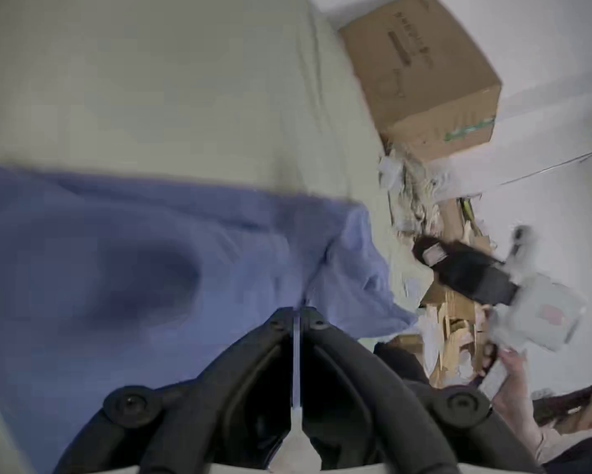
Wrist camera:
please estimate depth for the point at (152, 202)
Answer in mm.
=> About 134 millimetres.
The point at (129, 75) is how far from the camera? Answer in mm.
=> Approximately 123 millimetres.
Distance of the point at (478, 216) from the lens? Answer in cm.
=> Estimated at 245.3 centimetres.
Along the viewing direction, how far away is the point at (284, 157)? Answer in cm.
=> It's 26.2 centimetres away.
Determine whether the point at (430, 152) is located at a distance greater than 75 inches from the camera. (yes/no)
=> No.
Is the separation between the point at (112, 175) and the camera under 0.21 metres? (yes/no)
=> Yes.
